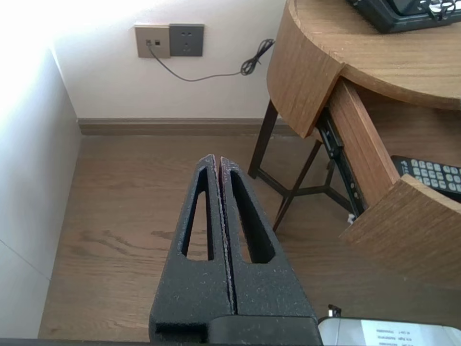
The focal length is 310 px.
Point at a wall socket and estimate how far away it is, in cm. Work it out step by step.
Pixel: (153, 34)
Edge pixels: (136, 41), (169, 41)
Size in the image = 169 − 136 = 33 px
Actual size ≈ 8.6 cm
Distance from the camera = focal length × actual size ÷ size in the image = 310 × 8.6 ÷ 33 = 80.8 cm
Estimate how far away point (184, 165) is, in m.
1.038
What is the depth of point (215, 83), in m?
0.940
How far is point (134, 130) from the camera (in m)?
1.092
